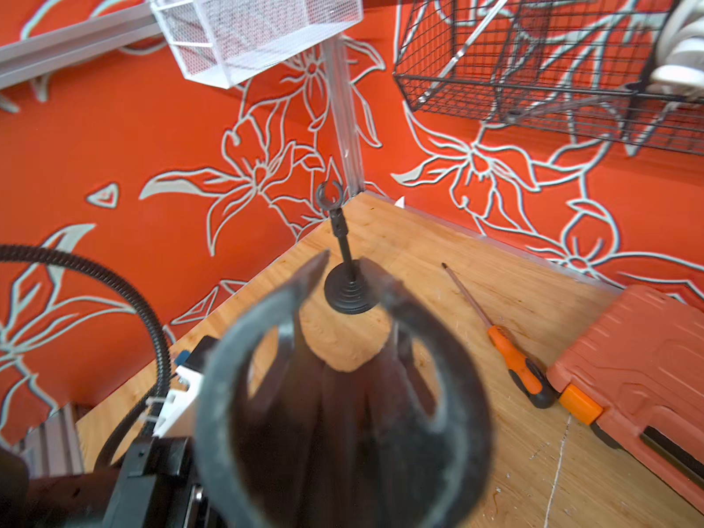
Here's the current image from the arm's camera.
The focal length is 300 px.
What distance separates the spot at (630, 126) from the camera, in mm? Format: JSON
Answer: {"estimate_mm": 377}
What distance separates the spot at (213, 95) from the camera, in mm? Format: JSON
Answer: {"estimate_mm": 488}
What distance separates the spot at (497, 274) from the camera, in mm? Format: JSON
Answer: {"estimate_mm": 534}
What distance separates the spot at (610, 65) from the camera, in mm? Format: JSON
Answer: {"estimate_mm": 357}
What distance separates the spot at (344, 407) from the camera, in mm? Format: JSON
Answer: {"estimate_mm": 75}
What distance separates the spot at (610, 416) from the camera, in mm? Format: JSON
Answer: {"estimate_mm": 327}
